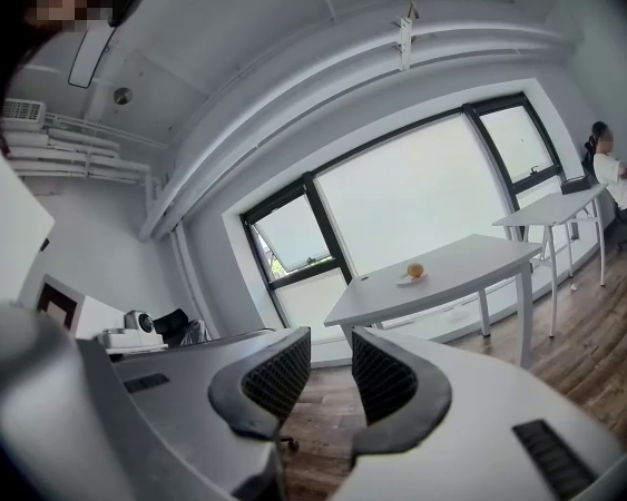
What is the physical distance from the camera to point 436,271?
64.8 cm

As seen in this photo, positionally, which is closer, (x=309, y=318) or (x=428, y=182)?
(x=428, y=182)

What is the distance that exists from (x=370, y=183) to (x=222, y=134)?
1216 millimetres

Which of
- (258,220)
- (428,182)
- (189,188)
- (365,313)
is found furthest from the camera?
(258,220)

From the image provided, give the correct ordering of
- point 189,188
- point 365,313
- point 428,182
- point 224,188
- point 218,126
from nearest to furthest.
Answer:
point 365,313
point 218,126
point 428,182
point 189,188
point 224,188

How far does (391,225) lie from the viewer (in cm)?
136.9

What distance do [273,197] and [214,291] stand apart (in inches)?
51.51

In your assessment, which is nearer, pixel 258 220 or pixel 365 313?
pixel 365 313

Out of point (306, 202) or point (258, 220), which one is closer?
point (306, 202)

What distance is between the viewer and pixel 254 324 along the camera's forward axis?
170.4cm

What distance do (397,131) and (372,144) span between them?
0.245 meters

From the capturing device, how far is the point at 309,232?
5.778ft

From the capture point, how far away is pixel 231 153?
1111 millimetres

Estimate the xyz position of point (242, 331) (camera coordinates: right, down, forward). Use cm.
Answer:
(-83.8, 93.9, 181.7)

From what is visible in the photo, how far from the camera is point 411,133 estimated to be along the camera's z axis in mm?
1150

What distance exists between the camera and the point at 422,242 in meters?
1.290

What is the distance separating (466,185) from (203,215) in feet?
8.824

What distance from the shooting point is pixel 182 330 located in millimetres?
1092

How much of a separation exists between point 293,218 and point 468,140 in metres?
1.883

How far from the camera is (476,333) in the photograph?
90.2cm

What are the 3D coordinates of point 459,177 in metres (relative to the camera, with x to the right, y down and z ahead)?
(1.245, -0.624, 1.071)

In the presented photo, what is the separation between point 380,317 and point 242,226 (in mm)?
1740

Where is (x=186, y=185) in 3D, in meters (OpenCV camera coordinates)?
(-1.173, -0.578, 1.305)
